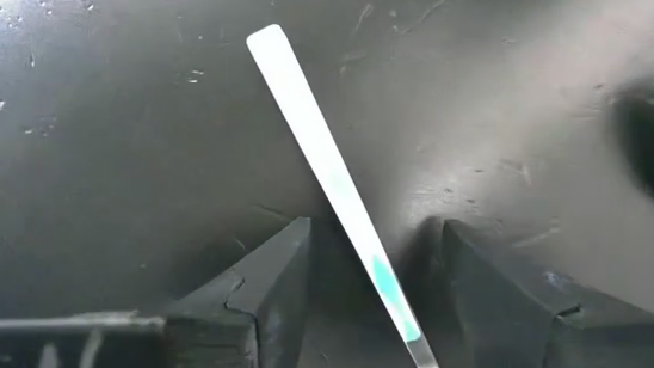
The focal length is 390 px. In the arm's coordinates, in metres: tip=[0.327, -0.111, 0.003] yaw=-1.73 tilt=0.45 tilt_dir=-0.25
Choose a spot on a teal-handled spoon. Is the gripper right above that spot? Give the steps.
Teal-handled spoon: at (329, 176)
Where the gripper would land: (377, 233)
Offset right in the image: about -0.015 m
Offset up in the image: about 0.016 m
Image right, in the arm's axes = (cos(yaw), sin(yaw)) = (cos(-1.73), sin(-1.73)) = (-0.159, -0.987)
Image up, in the arm's axes = (-sin(yaw), cos(yaw)) = (0.987, -0.159)
Move = offset right * image right + offset up * image up = -0.015 * (-0.159, -0.987) + 0.016 * (0.987, -0.159) = (0.018, 0.012) m
Goal = tip + move = (0.327, -0.111) + (0.018, 0.012) = (0.345, -0.099) m
Distance to move = sqrt(0.018^2 + 0.012^2) = 0.022 m
Lined up (within 0.02 m)? 0.022 >= 0.02, so no
